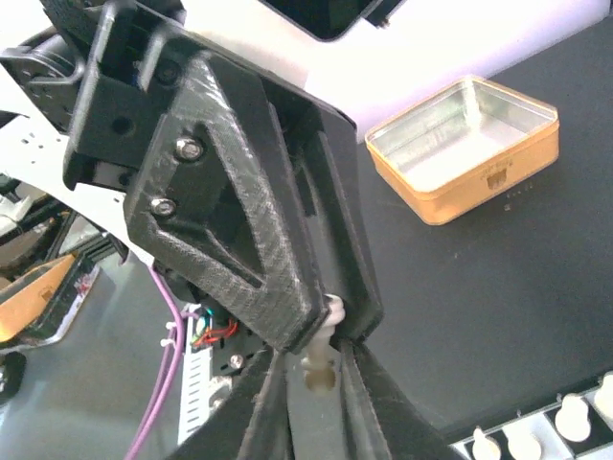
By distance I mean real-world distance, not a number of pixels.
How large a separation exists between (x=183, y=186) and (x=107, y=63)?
0.132 ft

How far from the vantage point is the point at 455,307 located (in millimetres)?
377

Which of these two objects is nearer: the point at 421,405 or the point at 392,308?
the point at 421,405

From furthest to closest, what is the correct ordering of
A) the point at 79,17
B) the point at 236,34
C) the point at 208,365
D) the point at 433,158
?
the point at 433,158
the point at 208,365
the point at 79,17
the point at 236,34

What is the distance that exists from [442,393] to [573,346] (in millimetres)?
113

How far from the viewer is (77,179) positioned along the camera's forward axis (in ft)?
0.406

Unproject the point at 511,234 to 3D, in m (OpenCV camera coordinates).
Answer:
(0.227, 0.003, 0.404)

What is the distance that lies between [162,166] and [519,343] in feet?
1.110

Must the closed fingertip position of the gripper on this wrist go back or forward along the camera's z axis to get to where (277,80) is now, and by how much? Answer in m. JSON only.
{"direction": "forward", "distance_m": 0.022}

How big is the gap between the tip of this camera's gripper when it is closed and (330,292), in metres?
0.018

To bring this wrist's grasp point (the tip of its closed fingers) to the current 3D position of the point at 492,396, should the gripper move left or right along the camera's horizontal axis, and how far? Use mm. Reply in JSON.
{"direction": "right", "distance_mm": 155}

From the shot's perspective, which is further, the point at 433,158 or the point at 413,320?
the point at 433,158

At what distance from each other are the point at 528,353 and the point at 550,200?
0.606ft

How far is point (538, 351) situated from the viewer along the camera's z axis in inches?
12.42

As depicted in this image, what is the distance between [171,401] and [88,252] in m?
0.474

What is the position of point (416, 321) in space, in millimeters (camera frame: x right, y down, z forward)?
(117, 93, 386)

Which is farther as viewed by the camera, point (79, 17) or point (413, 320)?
point (413, 320)

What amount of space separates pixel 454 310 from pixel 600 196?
0.196m

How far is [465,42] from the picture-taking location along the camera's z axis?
65.3 cm

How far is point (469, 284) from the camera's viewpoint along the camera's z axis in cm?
38.7

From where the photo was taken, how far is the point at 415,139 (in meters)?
0.586

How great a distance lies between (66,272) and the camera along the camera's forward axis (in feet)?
2.338

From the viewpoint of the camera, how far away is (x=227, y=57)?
0.337 feet

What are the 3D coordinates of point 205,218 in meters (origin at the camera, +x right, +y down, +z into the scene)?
(-0.031, -0.004, 0.120)

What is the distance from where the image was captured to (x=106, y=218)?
0.391 m

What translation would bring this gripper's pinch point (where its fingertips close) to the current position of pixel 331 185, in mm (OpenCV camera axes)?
(6, -47, 14)

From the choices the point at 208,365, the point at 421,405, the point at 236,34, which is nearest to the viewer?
the point at 236,34
